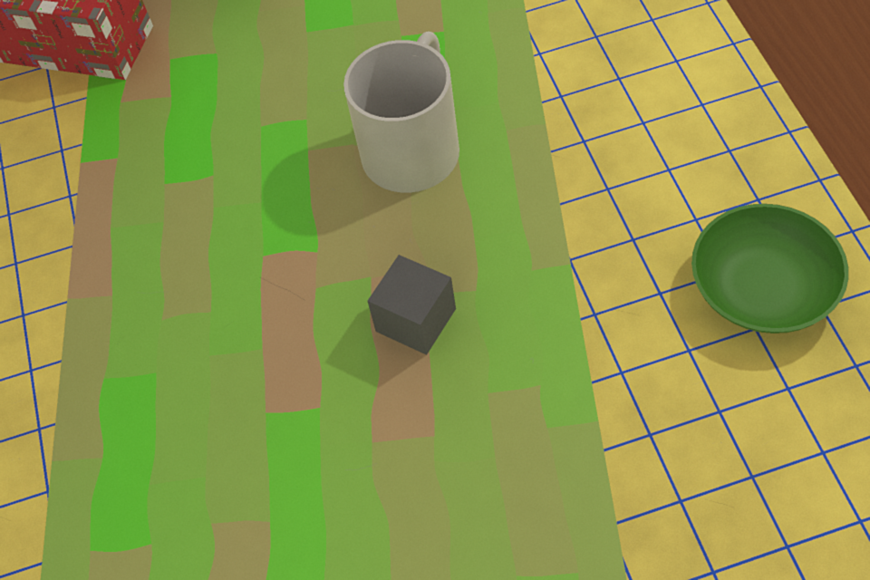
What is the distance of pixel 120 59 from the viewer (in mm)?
1033

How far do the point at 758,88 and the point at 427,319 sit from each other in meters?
0.36

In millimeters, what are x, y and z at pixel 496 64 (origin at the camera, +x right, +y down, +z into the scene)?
(53, -195, 1017)

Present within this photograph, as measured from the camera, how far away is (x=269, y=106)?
101.6 cm

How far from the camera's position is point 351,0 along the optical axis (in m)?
1.07

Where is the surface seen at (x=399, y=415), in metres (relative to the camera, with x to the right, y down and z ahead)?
(-0.026, 0.090, 0.848)

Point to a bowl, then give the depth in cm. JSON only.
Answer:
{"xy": [769, 268], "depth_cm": 88.0}

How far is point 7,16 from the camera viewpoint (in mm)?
1013

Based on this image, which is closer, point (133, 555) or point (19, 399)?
point (133, 555)

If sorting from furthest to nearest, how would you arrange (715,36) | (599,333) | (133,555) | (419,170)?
1. (715,36)
2. (419,170)
3. (599,333)
4. (133,555)

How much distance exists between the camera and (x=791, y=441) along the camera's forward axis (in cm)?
81.0

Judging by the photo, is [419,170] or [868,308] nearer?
[868,308]

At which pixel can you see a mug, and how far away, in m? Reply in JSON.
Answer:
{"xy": [399, 93], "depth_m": 0.969}

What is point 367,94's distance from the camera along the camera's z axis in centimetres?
95.0

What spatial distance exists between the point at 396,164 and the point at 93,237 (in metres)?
0.26

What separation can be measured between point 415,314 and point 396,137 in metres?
0.14

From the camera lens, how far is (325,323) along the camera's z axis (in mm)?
895

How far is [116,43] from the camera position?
1.02 m

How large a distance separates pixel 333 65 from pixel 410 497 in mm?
413
